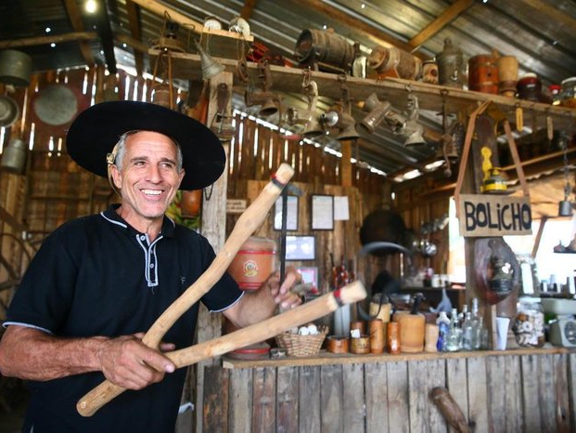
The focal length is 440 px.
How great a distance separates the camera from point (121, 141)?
1.88m

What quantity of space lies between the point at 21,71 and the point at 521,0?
21.7ft

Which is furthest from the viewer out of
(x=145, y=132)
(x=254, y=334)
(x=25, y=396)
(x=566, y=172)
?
(x=25, y=396)

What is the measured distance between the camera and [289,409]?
9.77 feet

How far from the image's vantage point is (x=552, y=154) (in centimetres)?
569

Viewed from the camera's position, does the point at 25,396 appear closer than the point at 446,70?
No

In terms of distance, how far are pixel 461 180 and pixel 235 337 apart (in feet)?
9.37

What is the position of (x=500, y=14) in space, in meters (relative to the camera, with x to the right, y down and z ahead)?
(1.99, -1.89, 4.13)

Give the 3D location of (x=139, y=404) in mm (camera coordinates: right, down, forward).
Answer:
(-569, 720, 1707)

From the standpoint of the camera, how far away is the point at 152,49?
122 inches

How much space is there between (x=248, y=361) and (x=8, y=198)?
7503 millimetres

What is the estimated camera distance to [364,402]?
10.2 feet

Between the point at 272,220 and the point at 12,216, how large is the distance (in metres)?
5.19

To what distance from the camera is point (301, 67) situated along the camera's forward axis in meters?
3.64

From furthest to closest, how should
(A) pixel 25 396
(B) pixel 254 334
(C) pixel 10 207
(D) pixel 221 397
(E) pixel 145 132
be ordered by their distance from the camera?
(C) pixel 10 207
(A) pixel 25 396
(D) pixel 221 397
(E) pixel 145 132
(B) pixel 254 334

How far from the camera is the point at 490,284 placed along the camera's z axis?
11.4 feet

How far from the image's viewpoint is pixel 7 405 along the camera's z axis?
6.04m

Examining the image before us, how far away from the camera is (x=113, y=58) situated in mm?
8289

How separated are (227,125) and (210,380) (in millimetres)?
1714

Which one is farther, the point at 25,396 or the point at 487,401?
the point at 25,396

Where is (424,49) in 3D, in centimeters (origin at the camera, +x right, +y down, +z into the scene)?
(157, -192, 509)

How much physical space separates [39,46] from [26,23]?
94 centimetres

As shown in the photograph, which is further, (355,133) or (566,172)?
(566,172)
